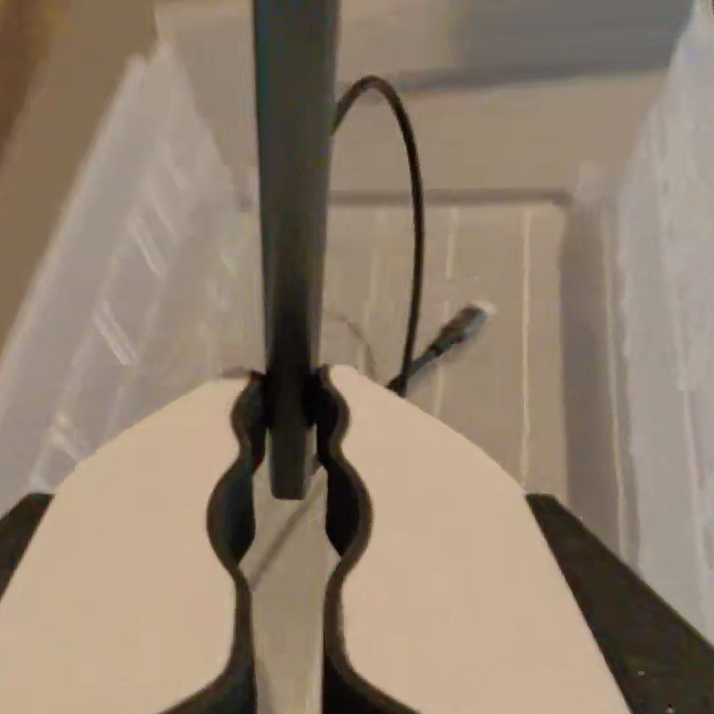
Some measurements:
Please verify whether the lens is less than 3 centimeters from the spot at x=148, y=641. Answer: No.
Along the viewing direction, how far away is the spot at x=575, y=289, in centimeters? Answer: About 33.4 centimeters.
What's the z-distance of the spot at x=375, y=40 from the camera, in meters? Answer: About 0.315 meters.
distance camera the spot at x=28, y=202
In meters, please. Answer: About 0.414 meters.
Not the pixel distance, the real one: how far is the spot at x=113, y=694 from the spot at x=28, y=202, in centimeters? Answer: About 40.8 centimeters.
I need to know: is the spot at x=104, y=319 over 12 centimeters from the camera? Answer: Yes.
